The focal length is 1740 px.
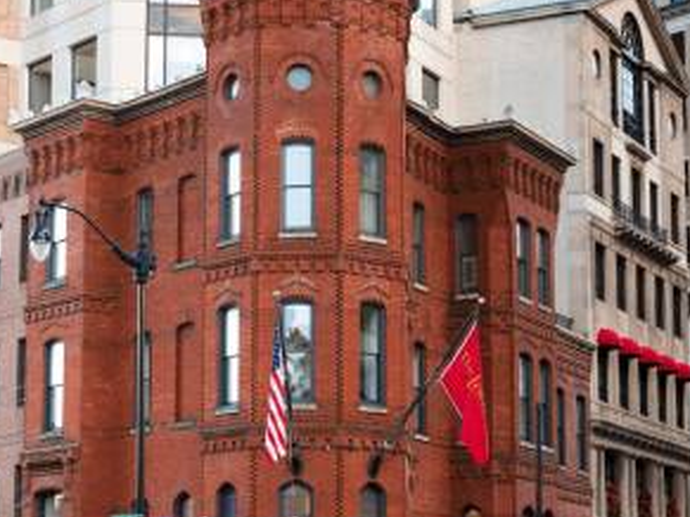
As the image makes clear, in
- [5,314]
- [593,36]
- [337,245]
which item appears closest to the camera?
[337,245]

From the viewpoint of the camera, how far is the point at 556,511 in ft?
170

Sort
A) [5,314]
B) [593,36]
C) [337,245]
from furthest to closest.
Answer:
[593,36] → [5,314] → [337,245]

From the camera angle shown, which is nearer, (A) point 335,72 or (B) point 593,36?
(A) point 335,72

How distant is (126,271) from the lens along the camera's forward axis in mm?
47799

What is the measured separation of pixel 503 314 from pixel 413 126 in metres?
5.85

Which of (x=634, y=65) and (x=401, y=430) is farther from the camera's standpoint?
(x=634, y=65)

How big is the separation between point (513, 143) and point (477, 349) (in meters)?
6.82

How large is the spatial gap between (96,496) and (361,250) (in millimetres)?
10254

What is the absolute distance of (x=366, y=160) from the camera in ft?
146

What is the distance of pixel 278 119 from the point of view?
43.4 metres

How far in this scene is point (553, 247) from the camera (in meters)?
52.4

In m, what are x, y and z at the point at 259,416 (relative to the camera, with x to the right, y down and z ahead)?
(-2.08, 3.84, 42.24)

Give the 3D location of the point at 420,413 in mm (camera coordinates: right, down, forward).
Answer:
(2016, 4129, 46206)

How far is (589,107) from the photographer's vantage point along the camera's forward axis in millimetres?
61043

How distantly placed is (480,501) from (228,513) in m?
8.54

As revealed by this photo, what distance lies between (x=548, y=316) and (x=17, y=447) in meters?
16.1

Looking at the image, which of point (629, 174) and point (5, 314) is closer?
point (5, 314)

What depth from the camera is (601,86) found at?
2451 inches

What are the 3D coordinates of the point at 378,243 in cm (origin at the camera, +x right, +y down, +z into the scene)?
(83, -38, 4375)

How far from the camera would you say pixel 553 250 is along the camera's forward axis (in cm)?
5242

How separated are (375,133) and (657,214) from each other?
25.6m

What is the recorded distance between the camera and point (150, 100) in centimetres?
4760
